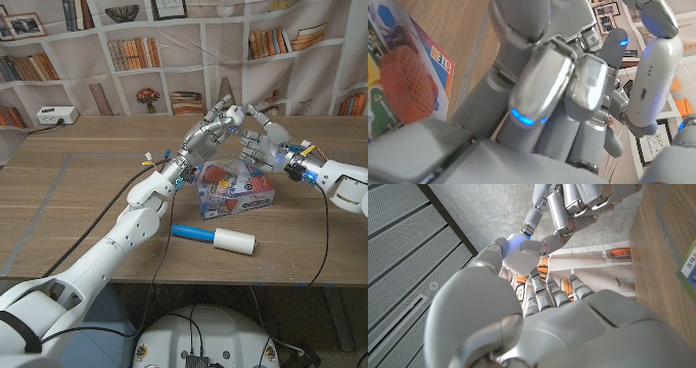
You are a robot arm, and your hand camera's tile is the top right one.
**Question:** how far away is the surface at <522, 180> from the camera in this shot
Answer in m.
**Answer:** 0.068 m.

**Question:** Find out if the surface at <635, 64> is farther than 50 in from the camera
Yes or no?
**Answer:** No.

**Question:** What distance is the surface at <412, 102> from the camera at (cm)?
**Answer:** 23.4 cm.

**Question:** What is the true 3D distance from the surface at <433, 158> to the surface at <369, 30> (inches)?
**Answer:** 6.9 in.

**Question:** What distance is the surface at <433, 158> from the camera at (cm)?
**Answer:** 6.9 cm.

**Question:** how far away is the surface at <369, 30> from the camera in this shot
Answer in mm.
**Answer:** 201 mm.

